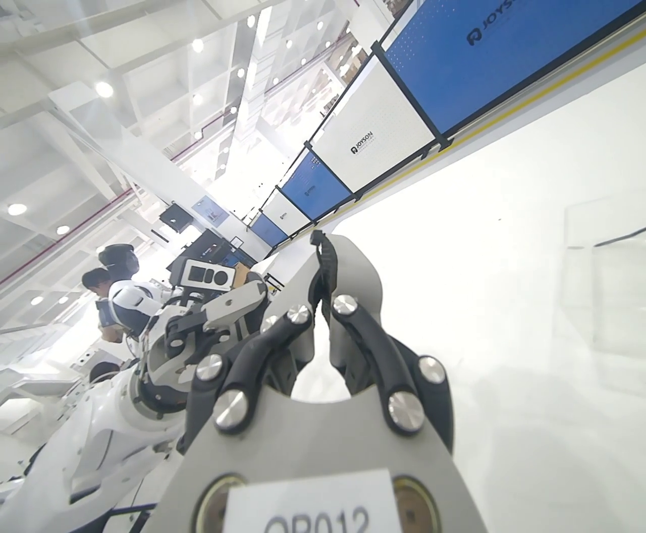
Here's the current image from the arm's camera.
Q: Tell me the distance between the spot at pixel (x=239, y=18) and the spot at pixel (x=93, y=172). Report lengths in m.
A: about 4.411 m
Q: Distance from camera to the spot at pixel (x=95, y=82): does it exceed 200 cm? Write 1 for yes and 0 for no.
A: 1
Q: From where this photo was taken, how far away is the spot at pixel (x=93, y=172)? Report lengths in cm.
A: about 458.4 cm
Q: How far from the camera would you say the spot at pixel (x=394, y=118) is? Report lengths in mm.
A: about 2247 mm
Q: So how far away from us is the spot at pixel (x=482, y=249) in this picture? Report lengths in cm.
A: about 26.1 cm
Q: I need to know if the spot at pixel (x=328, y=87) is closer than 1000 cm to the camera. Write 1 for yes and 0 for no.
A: 1
